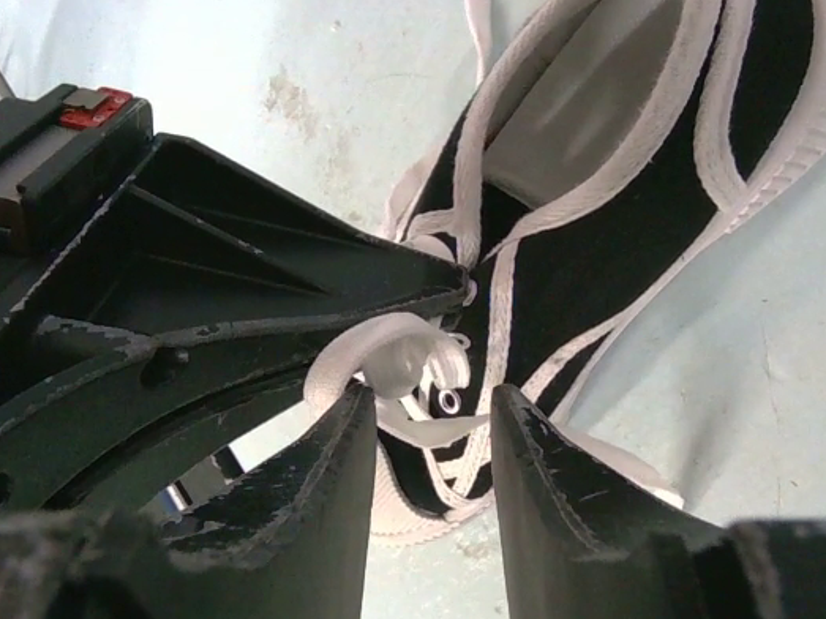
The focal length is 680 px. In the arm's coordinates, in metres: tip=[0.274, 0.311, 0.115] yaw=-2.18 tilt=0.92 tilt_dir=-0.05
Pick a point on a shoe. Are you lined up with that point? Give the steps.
Shoe: pixel (672, 90)
Spot straight below the gripper: (530, 358)
Offset right in the image ≈ 0.042 m
Offset up in the image ≈ 0.064 m
Image right, in the arm's axes = (cos(yaw), sin(yaw)) = (cos(-2.18), sin(-2.18)) = (-0.572, -0.820)
Image up, in the arm's axes = (-sin(yaw), cos(yaw)) = (0.820, -0.572)
Move = offset right × image right + offset up × image up = 0.042 × (-0.572, -0.820) + 0.064 × (0.820, -0.572) = (0.028, -0.071) m
New position = tip + move = (0.274, 0.311) + (0.028, -0.071) = (0.302, 0.240) m
Length of the move = √(0.028² + (-0.071)²) = 0.076 m
Lined up (within 0.02 m)? 0.076 ≥ 0.02, so no
